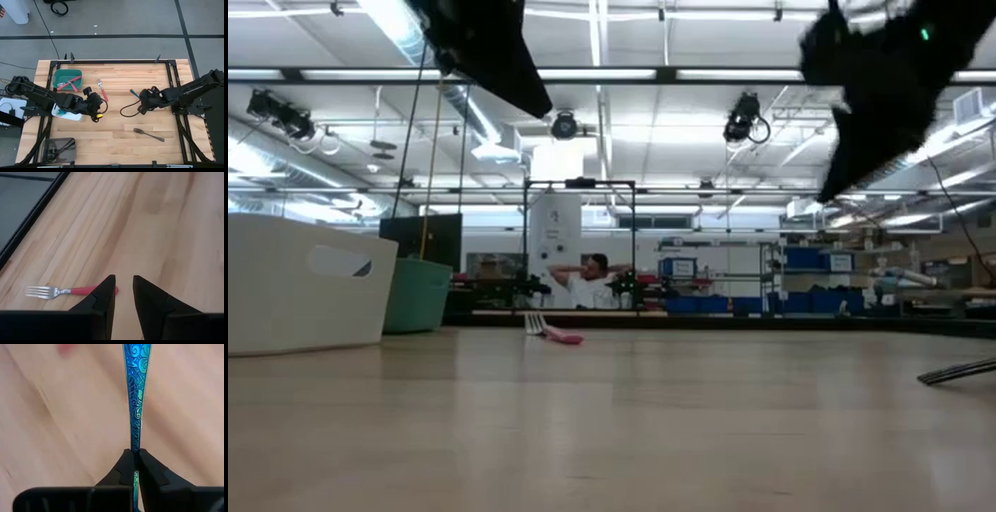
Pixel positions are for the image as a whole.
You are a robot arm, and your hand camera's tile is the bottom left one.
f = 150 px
Say the depth of the blue-handled utensil at column 136, row 395. (in cm)

8.6 centimeters.

Pixel column 190, row 474 and pixel column 155, row 357: how much farther off is the second one in cm?

5.3 centimeters.

Quick one: depth of pixel column 104, row 456 in cm?

21.6 centimeters.

